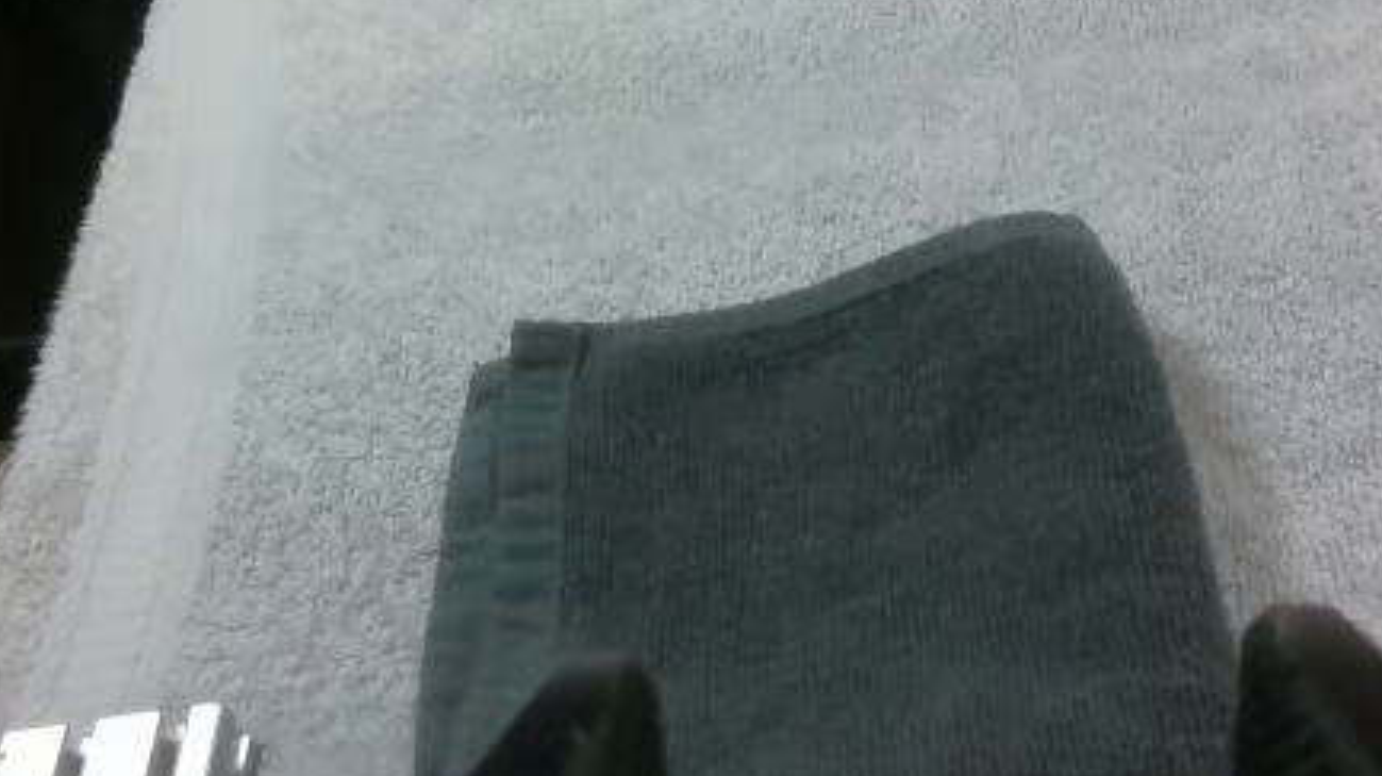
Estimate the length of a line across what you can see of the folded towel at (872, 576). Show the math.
True size ≈ 14.2 cm
Edges: (426, 639), (1204, 530)
Apparent size = √((1204 - 426)² + (639 - 530)²) = 786 px
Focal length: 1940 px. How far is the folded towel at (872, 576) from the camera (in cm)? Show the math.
Depth = focal length · true size / apparent size = 1940 · 14.2 / 786 = 35.0 cm
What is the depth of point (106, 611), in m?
0.381
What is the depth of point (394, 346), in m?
0.415
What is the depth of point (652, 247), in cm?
42.2
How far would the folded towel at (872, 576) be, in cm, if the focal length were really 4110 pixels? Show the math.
Depth = focal length · true size / apparent size = 4110 · 14.2 / 786 = 74.3 cm
